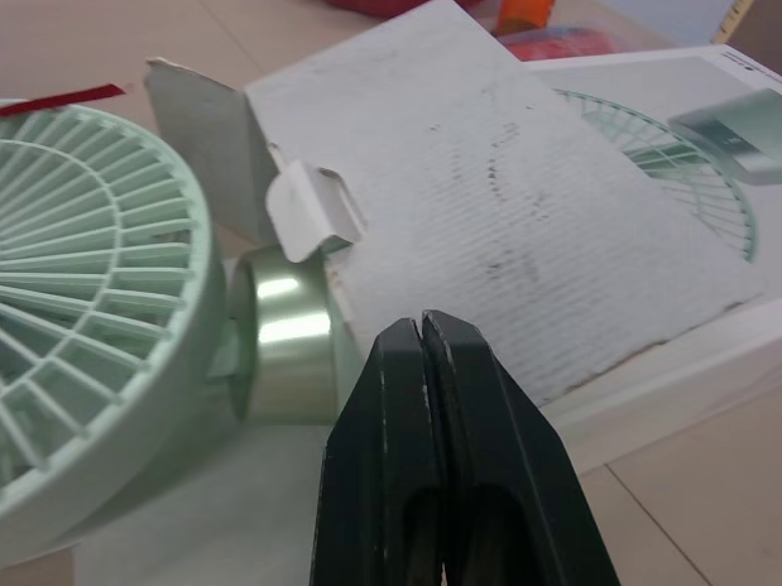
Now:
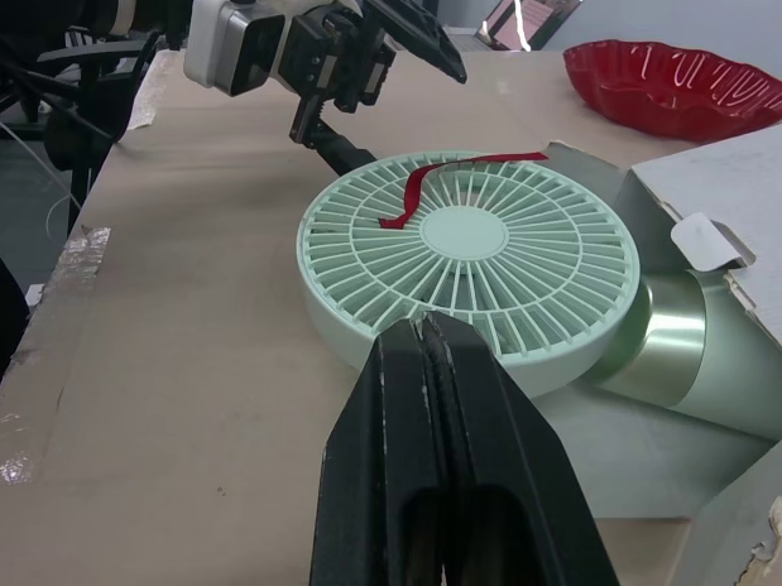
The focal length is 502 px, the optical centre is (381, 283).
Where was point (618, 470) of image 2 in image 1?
[273, 527]
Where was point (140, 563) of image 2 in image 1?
out of view
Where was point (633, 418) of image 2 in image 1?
[301, 436]
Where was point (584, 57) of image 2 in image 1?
out of view
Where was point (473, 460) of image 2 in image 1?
on the gripper
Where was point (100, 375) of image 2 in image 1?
out of view
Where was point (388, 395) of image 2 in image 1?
on the gripper
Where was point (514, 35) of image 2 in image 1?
out of view
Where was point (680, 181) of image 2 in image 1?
[298, 106]
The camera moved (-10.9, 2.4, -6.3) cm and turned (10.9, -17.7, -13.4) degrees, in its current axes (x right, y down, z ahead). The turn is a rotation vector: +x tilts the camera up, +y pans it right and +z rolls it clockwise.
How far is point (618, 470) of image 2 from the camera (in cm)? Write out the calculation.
In image 1: (273, 527)
Lens distortion: small
With the camera's turn undone = (273, 527) rotated by (-10.9, 17.7, 13.4) degrees = (356, 629)
Parallax in x = 356 - 618 = -262 px
Pixels from centre = 356 - 381 = -25 px
Depth = (focal length * move right - pixels from centre * move ahead) / parallax = (502 * (-10.9) - (-25) * (-6.3)) / (-262) = (-5471.8 - 157.5) / (-262) = -5629.3 / (-262) = 21.5 cm
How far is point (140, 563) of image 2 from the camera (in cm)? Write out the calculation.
In image 1: out of view, so can't triangulate
Depth ≈ 17.4 cm
